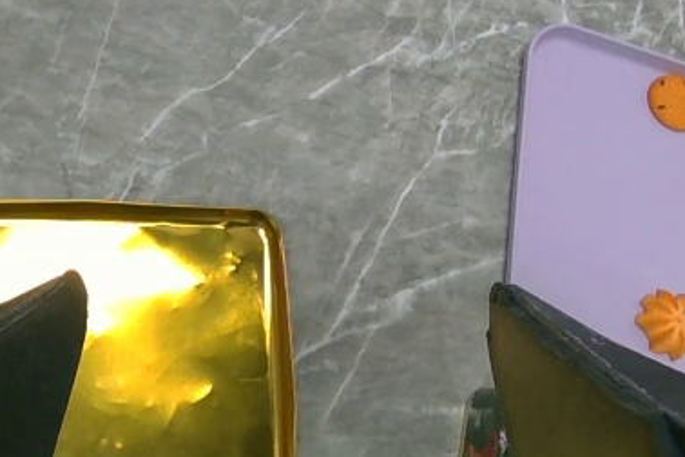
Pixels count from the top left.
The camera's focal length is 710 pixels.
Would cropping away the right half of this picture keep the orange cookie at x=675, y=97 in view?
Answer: No
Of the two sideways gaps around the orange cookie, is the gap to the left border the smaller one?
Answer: No
